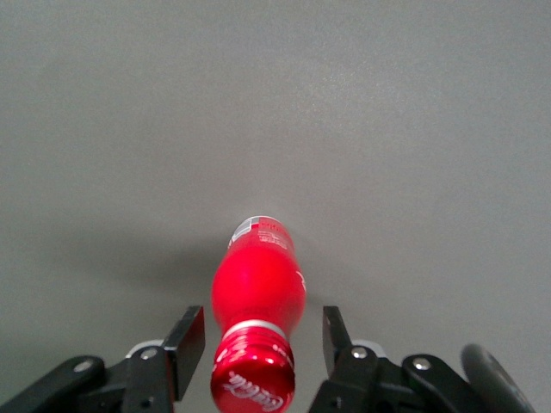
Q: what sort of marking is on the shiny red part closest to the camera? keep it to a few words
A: white curvy lettering
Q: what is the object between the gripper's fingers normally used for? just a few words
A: holding a drink
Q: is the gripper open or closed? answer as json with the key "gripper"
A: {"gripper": "open"}
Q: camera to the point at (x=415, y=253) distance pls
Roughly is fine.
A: 29cm
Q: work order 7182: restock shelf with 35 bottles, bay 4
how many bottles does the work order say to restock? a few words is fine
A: 35 bottles
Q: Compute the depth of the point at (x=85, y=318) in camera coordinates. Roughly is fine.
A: 29cm
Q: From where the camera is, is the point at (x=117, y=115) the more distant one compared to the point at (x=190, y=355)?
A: yep
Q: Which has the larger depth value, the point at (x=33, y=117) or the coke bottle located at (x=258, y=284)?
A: the point at (x=33, y=117)
